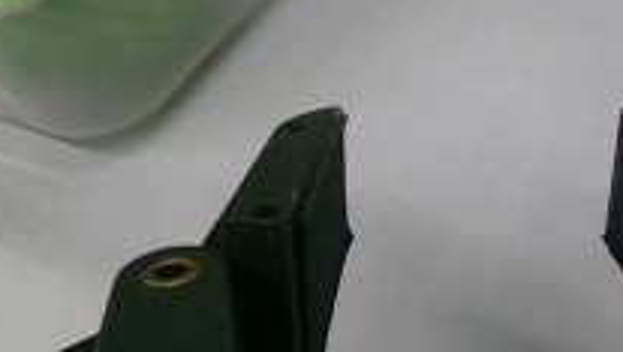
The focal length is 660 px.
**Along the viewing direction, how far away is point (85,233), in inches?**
6.7 in.

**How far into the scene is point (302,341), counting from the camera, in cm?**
7.9 cm.

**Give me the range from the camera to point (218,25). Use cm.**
19.1 cm.

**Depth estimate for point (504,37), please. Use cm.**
17.9 cm.

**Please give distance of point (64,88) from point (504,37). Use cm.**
11.5 cm.

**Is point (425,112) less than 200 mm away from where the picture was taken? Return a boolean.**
True

